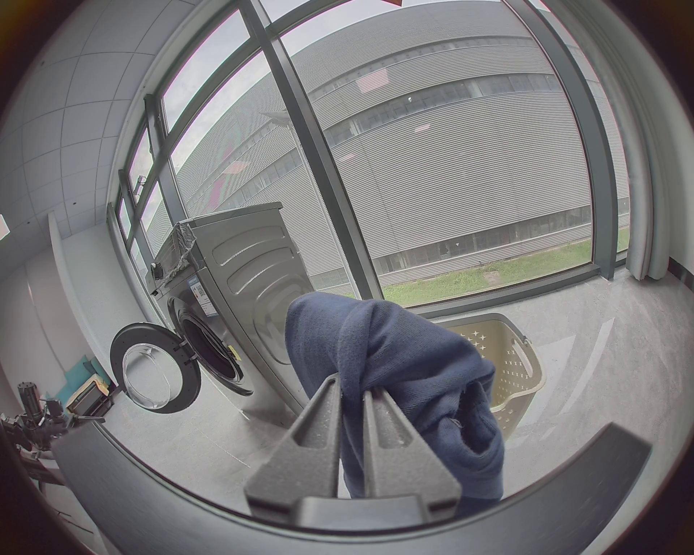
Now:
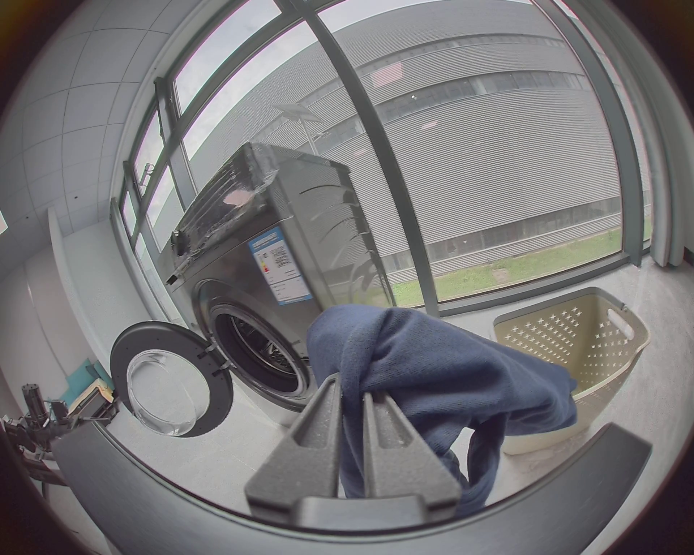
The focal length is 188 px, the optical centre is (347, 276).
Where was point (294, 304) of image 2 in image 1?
[213, 317]
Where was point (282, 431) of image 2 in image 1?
[245, 416]
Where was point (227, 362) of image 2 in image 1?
[195, 354]
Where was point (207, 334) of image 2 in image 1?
[180, 332]
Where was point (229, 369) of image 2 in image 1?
[197, 359]
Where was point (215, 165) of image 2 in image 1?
[197, 183]
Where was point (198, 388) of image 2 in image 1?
[174, 373]
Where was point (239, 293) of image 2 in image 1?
[191, 307]
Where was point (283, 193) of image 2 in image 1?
[200, 253]
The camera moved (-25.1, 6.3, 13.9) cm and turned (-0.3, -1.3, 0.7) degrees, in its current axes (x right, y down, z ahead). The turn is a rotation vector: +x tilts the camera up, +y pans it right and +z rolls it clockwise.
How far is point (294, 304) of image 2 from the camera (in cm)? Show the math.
Match in image 1: (213, 317)
Lens distortion: too large to triangulate
Depth by eye ≈ 27.9 cm
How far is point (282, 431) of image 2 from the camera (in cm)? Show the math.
Match in image 1: (245, 416)
Lens distortion: too large to triangulate
Depth by eye ≈ 65.9 cm
